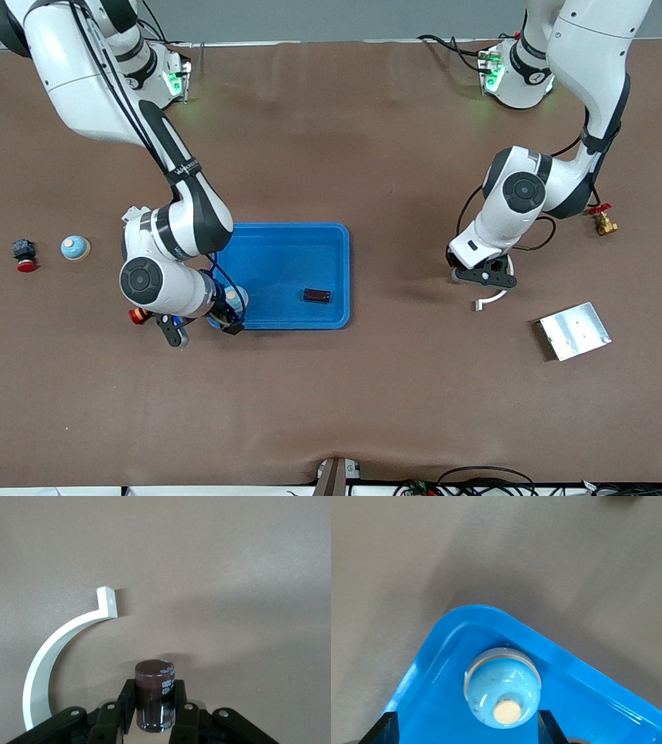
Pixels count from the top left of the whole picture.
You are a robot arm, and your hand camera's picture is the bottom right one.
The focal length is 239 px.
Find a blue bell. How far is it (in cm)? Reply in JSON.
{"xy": [503, 686], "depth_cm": 17.0}
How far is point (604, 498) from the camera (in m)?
0.17
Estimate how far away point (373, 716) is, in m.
0.22
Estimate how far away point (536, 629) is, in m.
0.20
